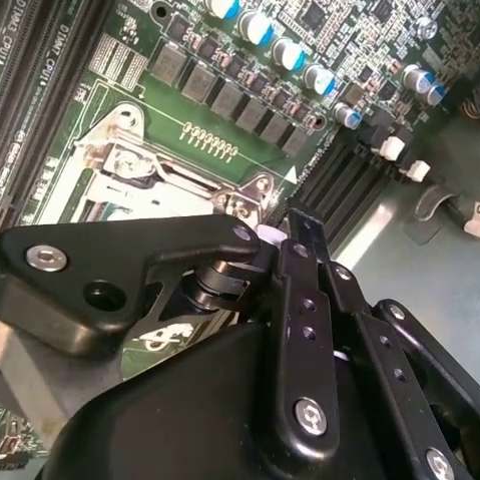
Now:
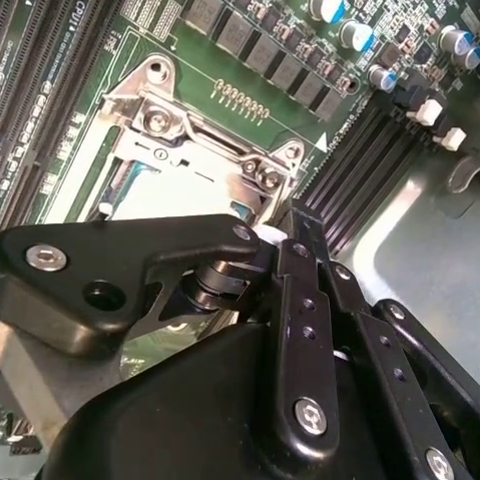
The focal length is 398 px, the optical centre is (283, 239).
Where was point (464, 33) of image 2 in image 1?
[424, 73]
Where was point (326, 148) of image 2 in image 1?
[296, 180]
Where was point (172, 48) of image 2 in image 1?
[141, 96]
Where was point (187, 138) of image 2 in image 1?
[158, 179]
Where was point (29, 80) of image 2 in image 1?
[2, 132]
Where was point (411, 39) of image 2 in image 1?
[374, 78]
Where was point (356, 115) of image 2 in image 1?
[324, 149]
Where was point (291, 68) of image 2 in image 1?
[255, 111]
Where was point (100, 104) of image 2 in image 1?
[72, 150]
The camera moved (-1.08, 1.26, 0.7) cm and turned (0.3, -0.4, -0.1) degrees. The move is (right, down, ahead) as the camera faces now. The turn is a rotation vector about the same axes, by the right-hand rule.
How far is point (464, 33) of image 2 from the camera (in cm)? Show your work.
Same point in image 1: (424, 73)
Lens distortion: small
With the camera's turn undone = (424, 73) rotated by (-0.3, 0.4, 0.1) degrees = (427, 75)
Disparity in y = 75 - 33 = 42 px
Pixels from centre = 75 - 239 = -164 px
Depth = (focal length * move down - pixels from centre * move ahead) / disparity = (398 * 1.26 - (-164) * 0.7) / 42 = (501.48 - (-114.8)) / 42 = 616.28 / 42 = 14.7 cm
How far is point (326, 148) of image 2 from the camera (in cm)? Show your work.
Same point in image 1: (296, 180)
Lens distortion: small
With the camera's turn undone = (296, 180) rotated by (-0.3, 0.4, 0.1) degrees = (299, 182)
Disparity in y = 182 - 148 = 34 px
Pixels from centre = 182 - 239 = -57 px
Depth = (focal length * move down - pixels from centre * move ahead) / disparity = (398 * 1.26 - (-57) * 0.7) / 34 = (501.48 - (-39.9)) / 34 = 541.38 / 34 = 15.9 cm
